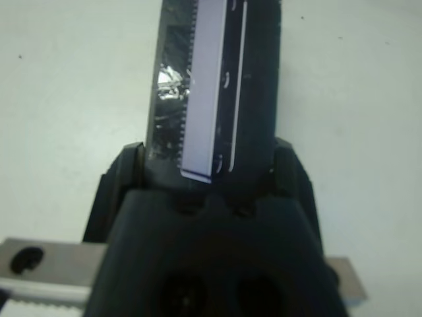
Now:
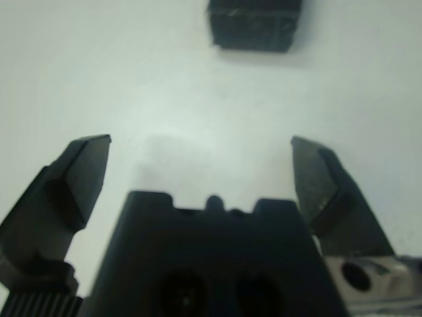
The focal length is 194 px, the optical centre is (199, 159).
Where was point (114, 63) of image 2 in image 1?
[21, 155]
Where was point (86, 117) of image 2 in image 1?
out of view
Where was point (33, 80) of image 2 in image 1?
out of view
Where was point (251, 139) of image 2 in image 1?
hidden
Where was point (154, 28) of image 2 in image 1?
[78, 107]
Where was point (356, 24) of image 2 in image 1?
[310, 119]
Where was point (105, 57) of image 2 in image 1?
[9, 146]
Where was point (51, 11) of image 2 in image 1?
out of view
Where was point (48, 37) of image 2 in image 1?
out of view
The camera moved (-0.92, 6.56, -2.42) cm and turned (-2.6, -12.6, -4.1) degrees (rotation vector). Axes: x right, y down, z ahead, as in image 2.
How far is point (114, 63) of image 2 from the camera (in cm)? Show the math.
Same point in image 1: (21, 155)
Lens distortion: small
Without the rotation = (21, 155) rotated by (2.6, 12.6, 4.1) degrees = (88, 138)
Parallax in y = 138 - 63 = 75 px
Pixels from centre = 138 - 159 = -21 px
Depth = (focal length * move down - pixels from centre * move ahead) / parallax = (194 * 6.56 - (-21) * (-2.42)) / 75 = (1272.64 - 50.82) / 75 = 1221.82 / 75 = 16.3 cm
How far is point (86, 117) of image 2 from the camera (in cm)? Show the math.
Same point in image 1: out of view, so can't triangulate
Depth by eye ≈ 15.7 cm
